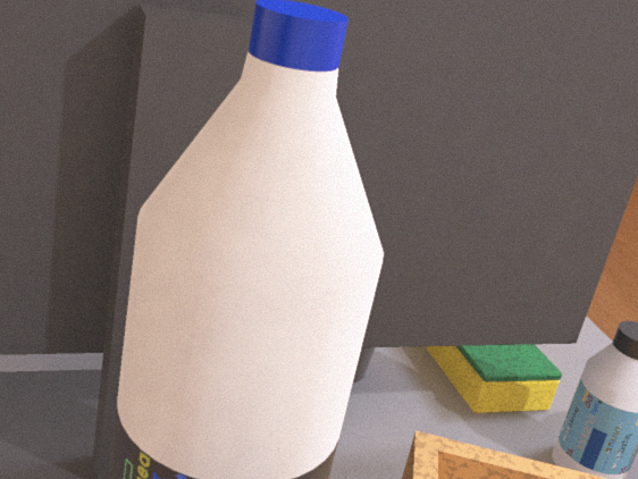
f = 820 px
Order the monitor @ x=131, y=44 and the bottle @ x=612, y=404 by distance to the camera: which is closest?

the monitor

At what distance from the camera does point x=346, y=445 appear?

about 565 mm

What's the distance from my viewpoint to point x=435, y=318?

about 533 mm

Is the camera closer to point x=393, y=101 than to point x=51, y=43?

nope

depth of point x=610, y=18

about 473 mm

Range to point x=529, y=217?

about 520 mm

How far from the camera would you say point x=540, y=313 is?

about 562 mm

